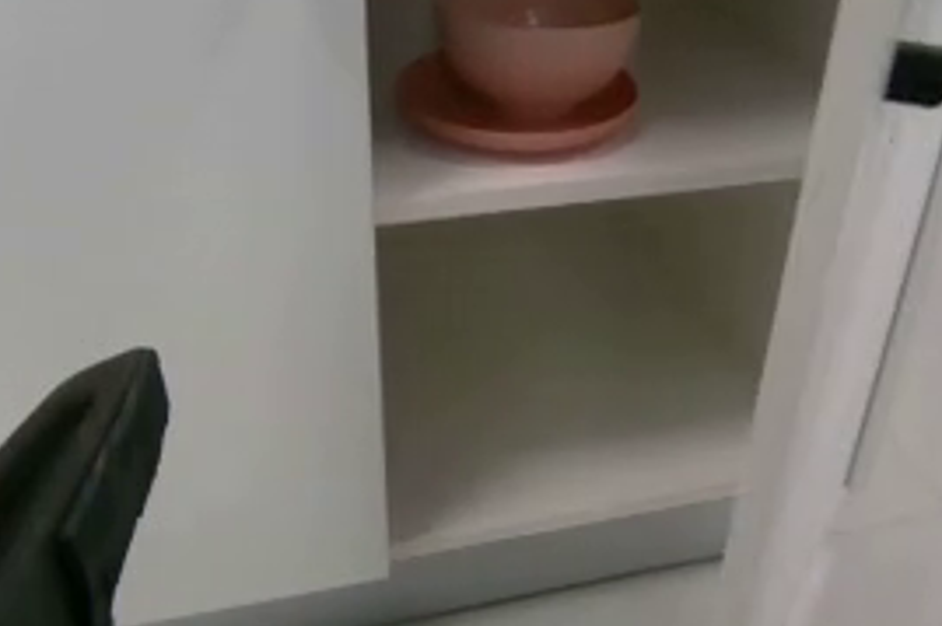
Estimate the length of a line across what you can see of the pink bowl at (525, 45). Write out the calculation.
Real size: about 11.9 cm
Edge pixels: (442, 45), (632, 45)
Size in pixels = 632 - 442 = 190 px
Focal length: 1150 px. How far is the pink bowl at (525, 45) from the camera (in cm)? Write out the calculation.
Depth = focal length * real size / size in pixels = 1150 * 11.9 / 190 = 72.0 cm
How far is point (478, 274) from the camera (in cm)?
107.5
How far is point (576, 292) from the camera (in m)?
1.06
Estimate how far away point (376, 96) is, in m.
0.78
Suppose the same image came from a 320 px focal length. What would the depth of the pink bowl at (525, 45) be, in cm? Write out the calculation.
Depth = focal length * real size / size in pixels = 320 * 11.9 / 190 = 20.0 cm
